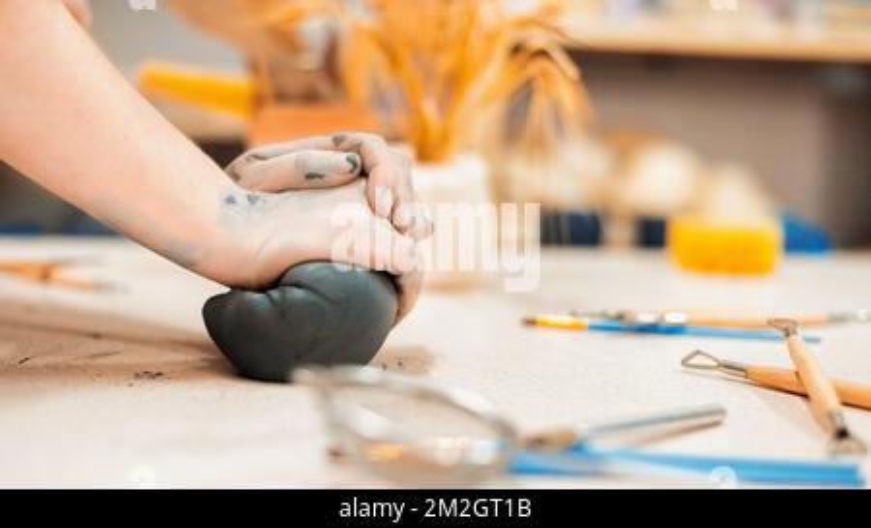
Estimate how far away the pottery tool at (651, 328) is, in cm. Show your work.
Edges: (522, 319), (783, 336)
Real span parallel to the image plane ≈ 16.7 cm
Apparent span = √((783 − 522)² + (336 − 319)²) = 262 px
Focal length ≈ 910 px
Depth = focal length × real span ÷ apparent span = 910 × 16.7 ÷ 262 = 58.0 cm
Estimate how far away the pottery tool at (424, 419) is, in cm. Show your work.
Edges: (293, 379), (526, 446)
Real span parallel to the image plane ≈ 7.9 cm
Apparent span = √((526 − 293)² + (446 − 379)²) = 242 px
Depth = focal length × real span ÷ apparent span = 910 × 7.9 ÷ 242 = 29.7 cm
